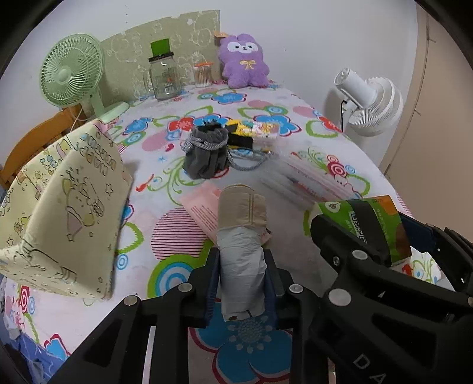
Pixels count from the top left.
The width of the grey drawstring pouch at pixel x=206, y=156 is 1.9 inches.
